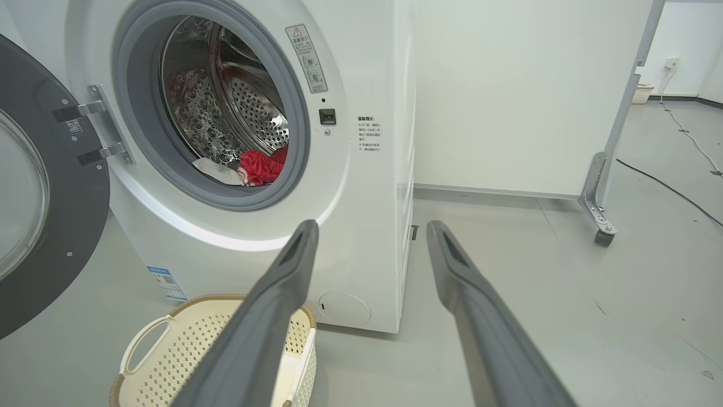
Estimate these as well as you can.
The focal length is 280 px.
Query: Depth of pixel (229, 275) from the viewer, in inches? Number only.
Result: 22.1
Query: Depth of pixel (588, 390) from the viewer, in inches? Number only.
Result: 18.6
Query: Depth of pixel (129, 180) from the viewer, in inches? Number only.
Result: 19.5
